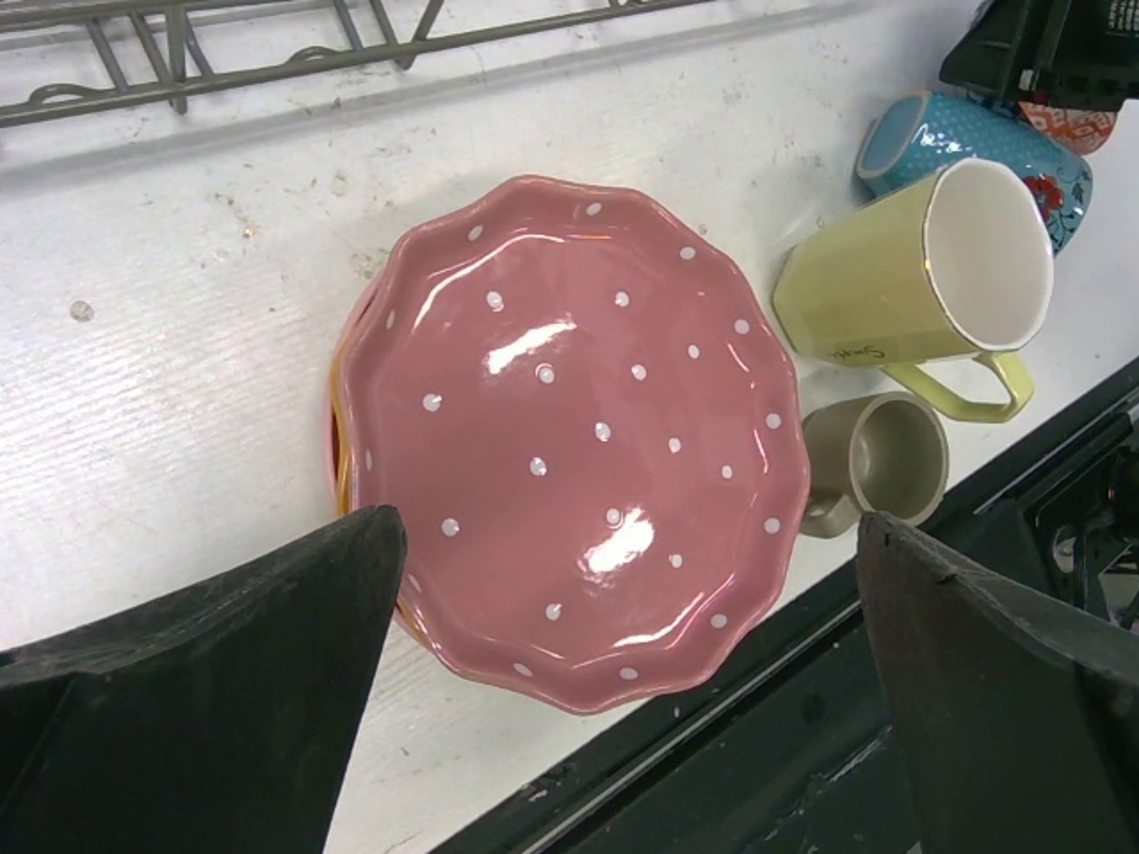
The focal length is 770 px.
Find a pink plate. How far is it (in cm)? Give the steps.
Location: (581, 429)
Opposite edges: (449, 213), (697, 684)
Size in the image = sqrt((697 - 449)**2 + (684 - 213)**2) = 532 px
Actual size ~ 19.2 cm
Depth = focal length * actual size / size in the image = 770 * 19.2 / 532 = 27.8 cm
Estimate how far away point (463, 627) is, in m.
0.255
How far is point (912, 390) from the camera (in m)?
0.390
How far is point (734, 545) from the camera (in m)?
0.327
